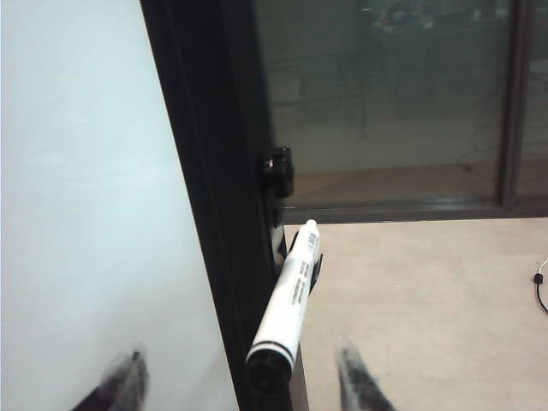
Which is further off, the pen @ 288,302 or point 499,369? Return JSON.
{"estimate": "point 499,369"}
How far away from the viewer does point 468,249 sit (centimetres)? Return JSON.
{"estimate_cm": 168.5}
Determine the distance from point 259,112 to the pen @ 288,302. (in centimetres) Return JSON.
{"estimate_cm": 7.6}
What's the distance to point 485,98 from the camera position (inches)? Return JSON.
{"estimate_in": 66.0}
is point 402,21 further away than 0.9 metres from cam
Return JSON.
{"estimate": true}
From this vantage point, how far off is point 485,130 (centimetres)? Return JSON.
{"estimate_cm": 173.5}
